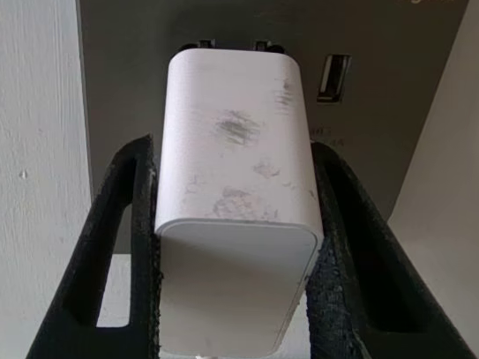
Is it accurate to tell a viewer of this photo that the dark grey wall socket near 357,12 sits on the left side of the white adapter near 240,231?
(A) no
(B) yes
(A)

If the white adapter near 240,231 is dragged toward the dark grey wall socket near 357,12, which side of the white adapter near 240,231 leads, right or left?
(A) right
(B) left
(A)

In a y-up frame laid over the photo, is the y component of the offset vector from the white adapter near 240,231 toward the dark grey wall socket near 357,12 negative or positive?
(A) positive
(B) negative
(A)

